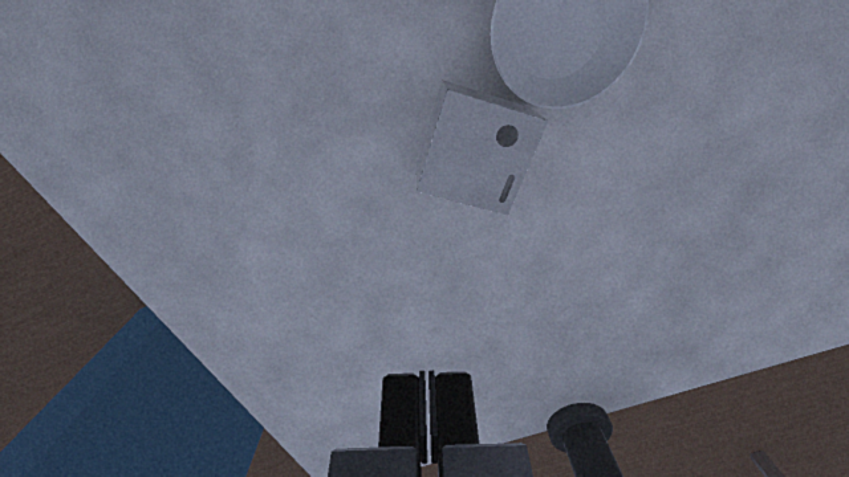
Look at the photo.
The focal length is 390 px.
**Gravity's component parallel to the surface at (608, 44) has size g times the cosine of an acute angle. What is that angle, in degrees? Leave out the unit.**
49

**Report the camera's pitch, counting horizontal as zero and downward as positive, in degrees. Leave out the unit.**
62

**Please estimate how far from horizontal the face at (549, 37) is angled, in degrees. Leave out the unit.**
0

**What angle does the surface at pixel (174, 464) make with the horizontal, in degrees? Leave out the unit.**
90

